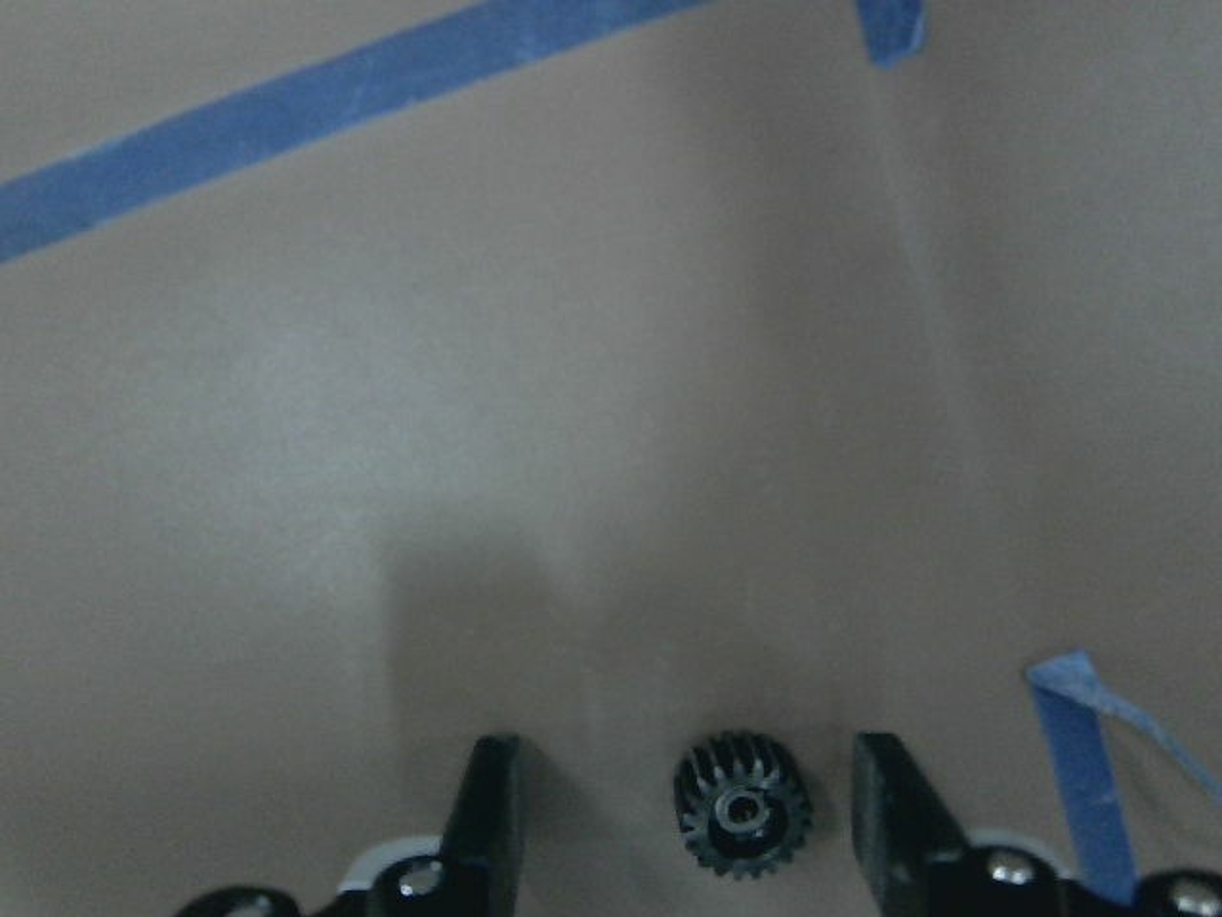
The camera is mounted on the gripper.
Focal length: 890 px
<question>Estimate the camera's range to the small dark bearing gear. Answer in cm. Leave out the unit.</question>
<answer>14.8</answer>
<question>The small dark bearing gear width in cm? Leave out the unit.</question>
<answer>2.2</answer>
